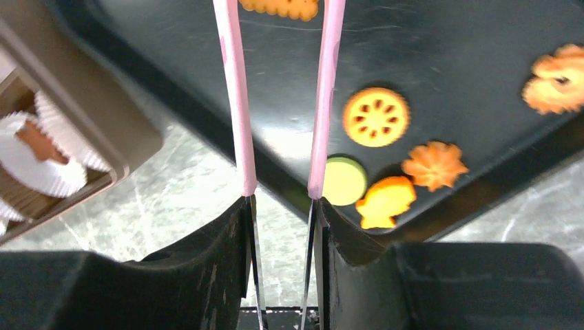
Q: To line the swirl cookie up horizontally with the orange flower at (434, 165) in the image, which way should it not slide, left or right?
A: right
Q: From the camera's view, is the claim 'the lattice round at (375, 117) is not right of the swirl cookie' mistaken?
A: no
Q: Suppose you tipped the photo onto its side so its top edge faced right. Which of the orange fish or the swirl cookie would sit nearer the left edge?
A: the orange fish
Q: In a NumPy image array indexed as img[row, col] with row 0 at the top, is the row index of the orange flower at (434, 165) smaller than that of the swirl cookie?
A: no
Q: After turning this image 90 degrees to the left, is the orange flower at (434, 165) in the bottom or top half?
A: top
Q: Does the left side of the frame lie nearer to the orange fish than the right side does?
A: no
